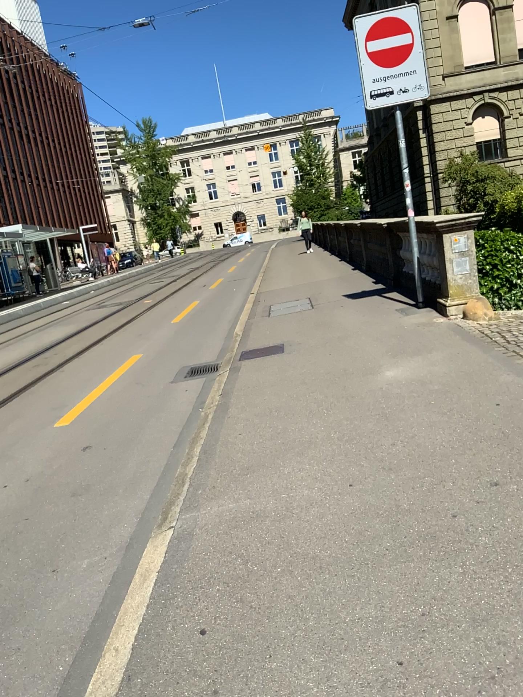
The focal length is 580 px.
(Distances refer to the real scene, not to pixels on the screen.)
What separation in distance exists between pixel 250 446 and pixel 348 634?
1830 millimetres

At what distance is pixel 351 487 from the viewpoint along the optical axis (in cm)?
299

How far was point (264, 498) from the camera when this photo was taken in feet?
10.1

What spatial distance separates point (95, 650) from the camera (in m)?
2.26

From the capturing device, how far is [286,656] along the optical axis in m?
1.94

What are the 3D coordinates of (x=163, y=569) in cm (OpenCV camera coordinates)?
(-44, 99, 261)

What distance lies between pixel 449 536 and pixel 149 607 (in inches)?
49.4

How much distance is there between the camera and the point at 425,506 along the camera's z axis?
2660mm

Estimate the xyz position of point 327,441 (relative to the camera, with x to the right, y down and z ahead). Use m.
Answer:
(0.40, 0.58, 3.60)

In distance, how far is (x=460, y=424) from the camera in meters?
3.48

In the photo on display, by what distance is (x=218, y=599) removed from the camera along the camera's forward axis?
231 centimetres

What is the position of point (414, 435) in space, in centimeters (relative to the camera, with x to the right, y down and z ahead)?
(89, 53, 344)

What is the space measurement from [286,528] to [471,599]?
3.09ft

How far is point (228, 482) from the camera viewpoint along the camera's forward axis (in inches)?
131

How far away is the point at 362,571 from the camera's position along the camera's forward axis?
7.54 ft
